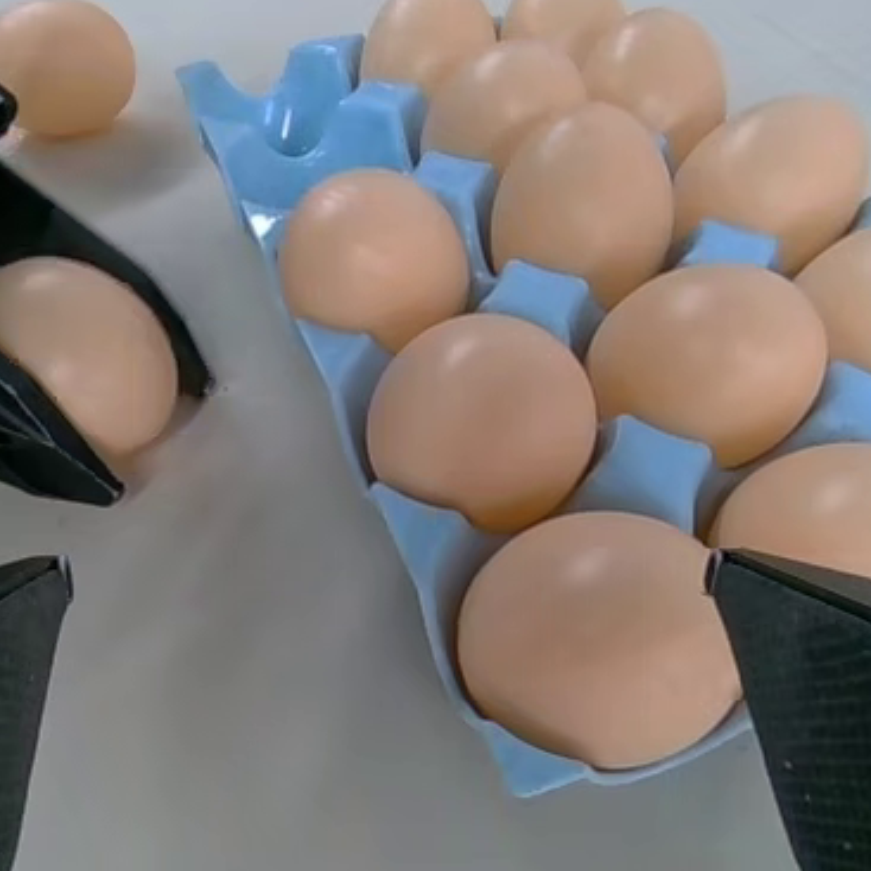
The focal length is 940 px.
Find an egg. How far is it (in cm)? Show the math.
Position in the image: (589, 634)
Edges: (559, 517), (623, 768)
Size in the image = √((623 - 559)² + (768 - 517)²) = 259 px
Real size ≈ 4.0 cm
Depth = focal length × real size / size in the image = 940 × 4.0 / 259 = 14.5 cm
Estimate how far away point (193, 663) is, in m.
0.181
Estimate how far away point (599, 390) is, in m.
0.189
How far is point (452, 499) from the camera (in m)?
0.170
